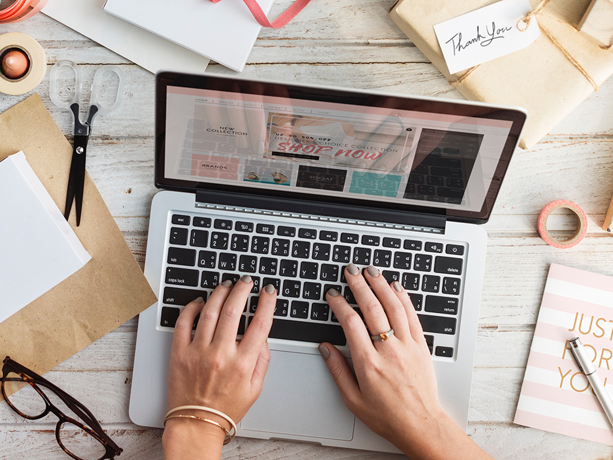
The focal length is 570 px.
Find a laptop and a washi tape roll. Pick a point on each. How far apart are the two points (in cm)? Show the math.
Laptop: pixel (316, 225), depth ≈ 51.8 cm
Washi tape roll: pixel (577, 232), depth ≈ 53.8 cm
Difference in the image plane ≈ 24.9 cm
Depth difference = 53.8 − 51.8 = 2.0 cm
Straight-line distance = √(difference in the image plane² + depth difference²) = √(24.9² + 2.0²) = 25.0 cm
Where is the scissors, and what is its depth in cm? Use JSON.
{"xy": [82, 128], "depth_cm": 53.2}
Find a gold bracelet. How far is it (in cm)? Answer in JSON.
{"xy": [206, 420], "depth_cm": 50.0}
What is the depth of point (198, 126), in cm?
46.7
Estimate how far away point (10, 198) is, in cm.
51.6
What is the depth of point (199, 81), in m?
0.44
